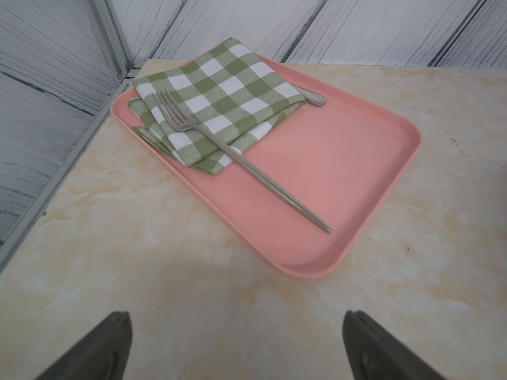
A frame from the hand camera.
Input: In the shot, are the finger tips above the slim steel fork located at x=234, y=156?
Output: no
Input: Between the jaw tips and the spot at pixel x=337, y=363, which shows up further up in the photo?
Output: the jaw tips
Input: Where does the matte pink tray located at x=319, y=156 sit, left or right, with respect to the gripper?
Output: right
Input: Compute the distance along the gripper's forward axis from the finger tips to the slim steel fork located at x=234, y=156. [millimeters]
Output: 147 millimeters
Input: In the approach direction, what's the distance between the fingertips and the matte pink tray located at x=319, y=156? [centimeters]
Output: 15.5 centimeters
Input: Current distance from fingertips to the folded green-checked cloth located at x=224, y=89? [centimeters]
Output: 24.8 centimeters
